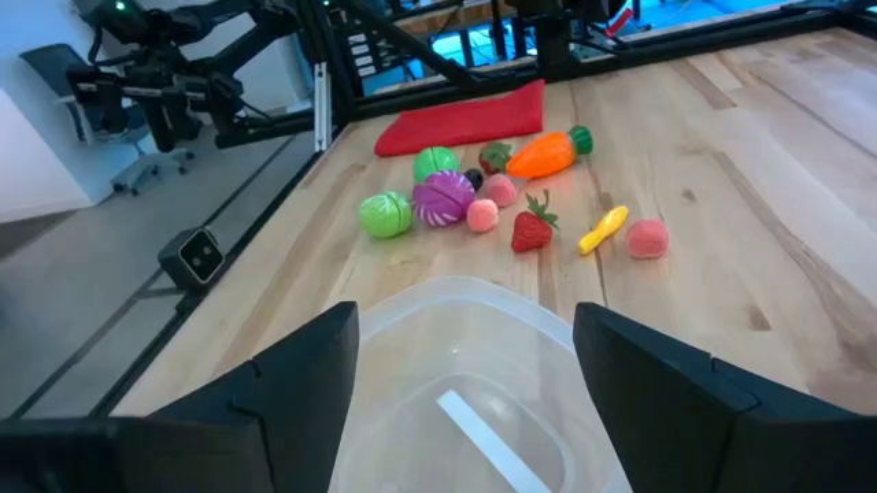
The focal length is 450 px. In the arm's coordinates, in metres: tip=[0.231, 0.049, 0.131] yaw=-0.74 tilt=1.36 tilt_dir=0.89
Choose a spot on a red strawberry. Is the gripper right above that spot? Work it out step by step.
Red strawberry: pixel (532, 229)
Where the gripper would land: below the image
Error right in the image: about 0.036 m
Error up in the image: about 0.232 m
Image right, in the arm's axes = (cos(yaw), sin(yaw)) = (cos(-0.74), sin(-0.74)) = (0.738, -0.674)
Image up, in the arm's axes = (-sin(yaw), cos(yaw)) = (0.674, 0.738)
Move = error right * image right + error up * image up = 0.036 * (0.738, -0.674) + 0.232 * (0.674, 0.738) = (0.183, 0.147) m
Target = tip + move = (0.231, 0.049) + (0.183, 0.147) = (0.414, 0.196) m
Length of the move = sqrt(0.183^2 + 0.147^2) = 0.235 m
Lined up (within 0.02 m)? 0.235 >= 0.02, so no
